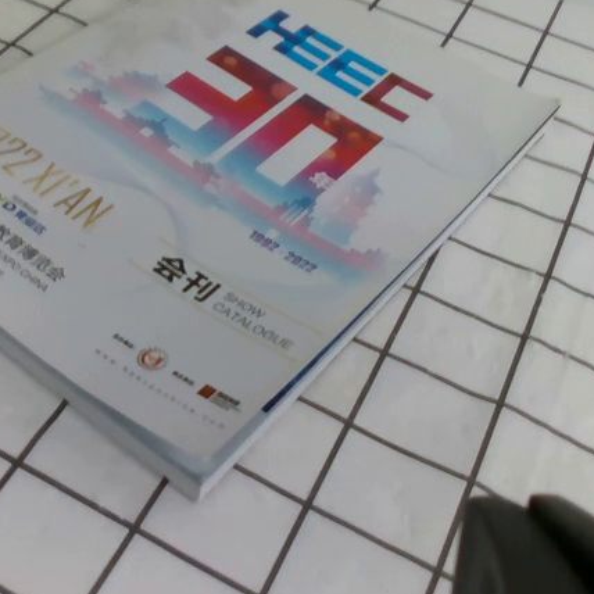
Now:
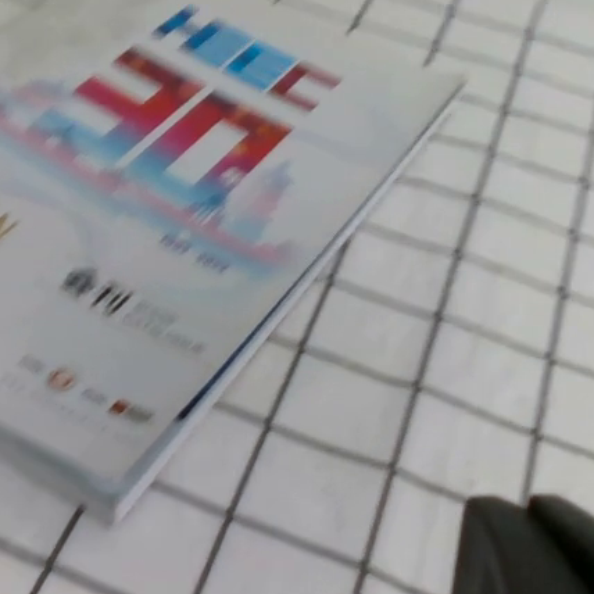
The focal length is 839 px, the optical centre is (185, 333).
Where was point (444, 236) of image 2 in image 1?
[534, 259]
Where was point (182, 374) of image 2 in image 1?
[269, 365]
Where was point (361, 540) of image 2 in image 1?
[437, 545]
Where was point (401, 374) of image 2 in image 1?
[484, 389]
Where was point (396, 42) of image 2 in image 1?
[488, 62]
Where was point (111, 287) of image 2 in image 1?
[201, 277]
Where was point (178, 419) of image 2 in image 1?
[264, 410]
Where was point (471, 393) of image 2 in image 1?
[552, 412]
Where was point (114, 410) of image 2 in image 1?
[202, 394]
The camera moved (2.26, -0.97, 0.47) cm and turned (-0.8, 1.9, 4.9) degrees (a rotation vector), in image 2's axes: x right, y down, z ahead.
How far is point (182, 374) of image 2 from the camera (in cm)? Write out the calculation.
Match in image 1: (269, 365)
Lens distortion: small
With the camera's turn undone = (269, 365) rotated by (0.8, -1.9, -4.9) degrees = (243, 347)
Shift in x = 243 − 182 = 61 px
Pixels from centre = 243 − 185 = 58 px
Depth = (focal length × move right − pixels from centre × move ahead) ÷ shift = (839 × 2.26 − 58 × 0.47) ÷ 61 = (1896.14 − 27.26) ÷ 61 = 1868.88 ÷ 61 = 30.6 cm
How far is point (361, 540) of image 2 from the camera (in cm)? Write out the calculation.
Match in image 1: (437, 545)
Lens distortion: small
With the camera's turn undone = (437, 545) rotated by (0.8, -1.9, -4.9) degrees = (423, 510)
Shift in x = 423 − 361 = 62 px
Pixels from centre = 423 − 185 = 238 px
Depth = (focal length × move right − pixels from centre × move ahead) ÷ shift = (839 × 2.26 − 238 × 0.47) ÷ 62 = (1896.14 − 111.86) ÷ 62 = 1784.28 ÷ 62 = 28.8 cm
